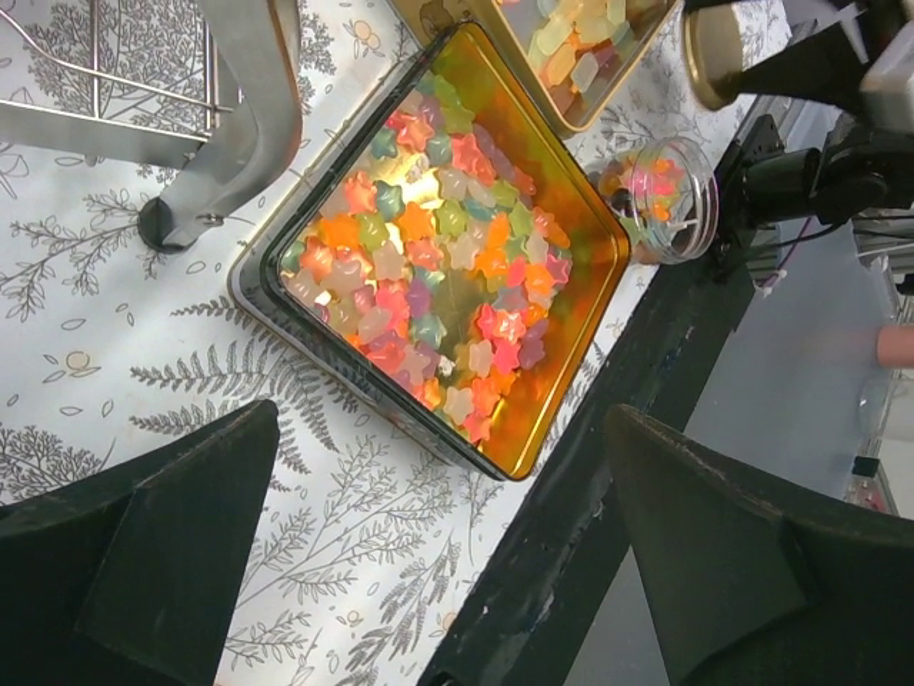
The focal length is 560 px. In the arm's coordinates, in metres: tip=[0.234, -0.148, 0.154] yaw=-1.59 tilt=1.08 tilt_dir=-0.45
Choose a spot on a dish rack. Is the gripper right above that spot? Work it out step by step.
Dish rack: pixel (233, 139)
Spot straight below the gripper: (258, 397)
Error right in the picture ≈ -0.048 m
Error up in the picture ≈ 0.070 m
Picture right, in the arm's axes = (cos(yaw), sin(yaw)) = (cos(-1.59), sin(-1.59)) = (-0.019, -1.000)
Picture up, in the arm's axes = (-sin(yaw), cos(yaw)) = (1.000, -0.019)
Move = error right * picture right + error up * picture up = -0.048 * (-0.019, -1.000) + 0.070 * (1.000, -0.019) = (0.071, 0.047) m
New position = tip + move = (0.234, -0.148) + (0.071, 0.047) = (0.305, -0.101) m
Length of the move = sqrt(0.071^2 + 0.047^2) = 0.085 m
Lined up (within 0.02 m)? 0.085 >= 0.02, so no
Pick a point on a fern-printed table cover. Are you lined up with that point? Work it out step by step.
Fern-printed table cover: pixel (129, 343)
Spot straight below the gripper: (258, 397)
Error right in the picture ≈ -0.053 m
Error up in the picture ≈ 0.022 m
Picture right, in the arm's axes = (cos(yaw), sin(yaw)) = (cos(-1.59), sin(-1.59)) = (-0.019, -1.000)
Picture up, in the arm's axes = (-sin(yaw), cos(yaw)) = (1.000, -0.019)
Move = error right * picture right + error up * picture up = -0.053 * (-0.019, -1.000) + 0.022 * (1.000, -0.019) = (0.023, 0.053) m
New position = tip + move = (0.234, -0.148) + (0.023, 0.053) = (0.257, -0.095) m
Length of the move = sqrt(0.023^2 + 0.053^2) = 0.058 m
Lined up (within 0.02 m)? 0.058 >= 0.02, so no
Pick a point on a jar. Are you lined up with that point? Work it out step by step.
Jar: pixel (659, 186)
Spot straight below the gripper: (258, 397)
Error right in the picture ≈ 0.249 m
Error up in the picture ≈ 0.139 m
Picture right, in the arm's axes = (cos(yaw), sin(yaw)) = (cos(-1.59), sin(-1.59)) = (-0.019, -1.000)
Picture up, in the arm's axes = (-sin(yaw), cos(yaw)) = (1.000, -0.019)
Move = error right * picture right + error up * picture up = 0.249 * (-0.019, -1.000) + 0.139 * (1.000, -0.019) = (0.134, -0.252) m
New position = tip + move = (0.234, -0.148) + (0.134, -0.252) = (0.368, -0.400) m
Length of the move = sqrt(0.134^2 + (-0.252)^2) = 0.285 m
Lined up (within 0.02 m)? 0.285 >= 0.02, so no
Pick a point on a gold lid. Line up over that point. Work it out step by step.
Gold lid: pixel (711, 43)
Spot straight below the gripper: (258, 397)
Error right in the picture ≈ 0.288 m
Error up in the picture ≈ 0.245 m
Picture right, in the arm's axes = (cos(yaw), sin(yaw)) = (cos(-1.59), sin(-1.59)) = (-0.019, -1.000)
Picture up, in the arm's axes = (-sin(yaw), cos(yaw)) = (1.000, -0.019)
Move = error right * picture right + error up * picture up = 0.288 * (-0.019, -1.000) + 0.245 * (1.000, -0.019) = (0.240, -0.293) m
New position = tip + move = (0.234, -0.148) + (0.240, -0.293) = (0.474, -0.441) m
Length of the move = sqrt(0.240^2 + (-0.293)^2) = 0.379 m
Lined up before moving (within 0.02 m)? 0.379 >= 0.02, so no
